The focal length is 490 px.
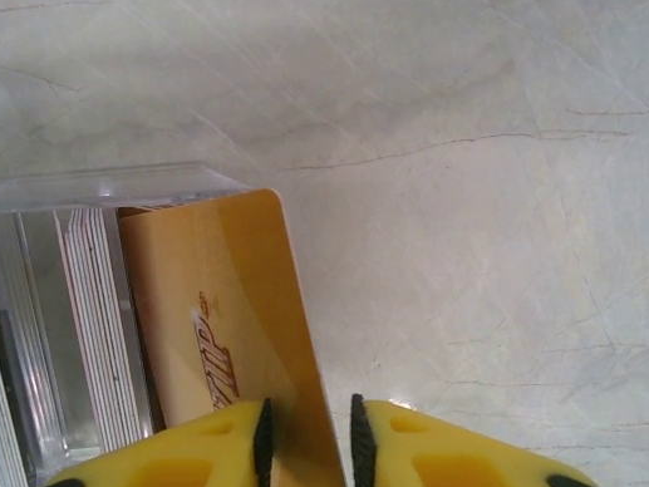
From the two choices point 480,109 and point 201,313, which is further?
point 480,109

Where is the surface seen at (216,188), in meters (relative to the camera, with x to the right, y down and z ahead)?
(-0.035, -0.018, 0.160)

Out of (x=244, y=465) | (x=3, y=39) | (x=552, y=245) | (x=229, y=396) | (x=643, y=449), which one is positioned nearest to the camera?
(x=244, y=465)

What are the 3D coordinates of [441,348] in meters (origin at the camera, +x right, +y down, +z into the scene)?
(0.042, 0.038, 0.180)

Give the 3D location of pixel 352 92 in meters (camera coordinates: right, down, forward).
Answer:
(0.009, -0.048, 0.156)

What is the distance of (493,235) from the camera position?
0.562ft

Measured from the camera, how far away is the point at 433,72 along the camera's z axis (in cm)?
15.7

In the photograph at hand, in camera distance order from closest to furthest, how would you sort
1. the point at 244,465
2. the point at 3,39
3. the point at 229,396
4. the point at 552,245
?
the point at 244,465
the point at 229,396
the point at 3,39
the point at 552,245

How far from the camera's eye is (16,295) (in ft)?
0.515

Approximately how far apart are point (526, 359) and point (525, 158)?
7.3 centimetres

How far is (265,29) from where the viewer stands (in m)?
0.150

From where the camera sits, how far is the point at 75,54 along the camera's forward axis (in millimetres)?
148

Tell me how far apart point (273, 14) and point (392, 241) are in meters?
0.082

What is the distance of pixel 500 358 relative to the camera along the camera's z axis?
18.3 cm

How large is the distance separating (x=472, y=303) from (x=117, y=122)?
0.134 m

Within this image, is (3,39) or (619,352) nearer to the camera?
(3,39)

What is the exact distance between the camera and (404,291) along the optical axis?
0.174m

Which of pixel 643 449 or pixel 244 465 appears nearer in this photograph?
pixel 244 465

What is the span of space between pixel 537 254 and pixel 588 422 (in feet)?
0.238

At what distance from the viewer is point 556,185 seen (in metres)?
0.169

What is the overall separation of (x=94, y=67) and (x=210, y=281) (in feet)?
0.308

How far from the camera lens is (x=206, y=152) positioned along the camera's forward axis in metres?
0.158
